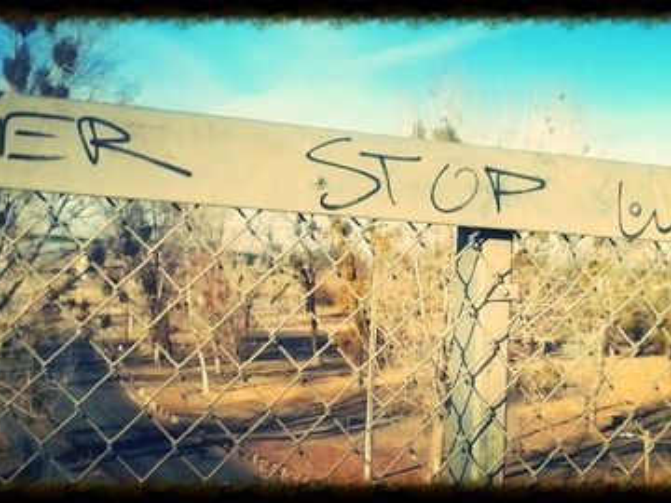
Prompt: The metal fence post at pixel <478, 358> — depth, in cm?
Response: Estimated at 93.5 cm.

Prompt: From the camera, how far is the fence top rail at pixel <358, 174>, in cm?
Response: I'd say 82.4 cm.

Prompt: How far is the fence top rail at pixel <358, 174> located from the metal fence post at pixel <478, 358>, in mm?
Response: About 280 mm, straight-line.

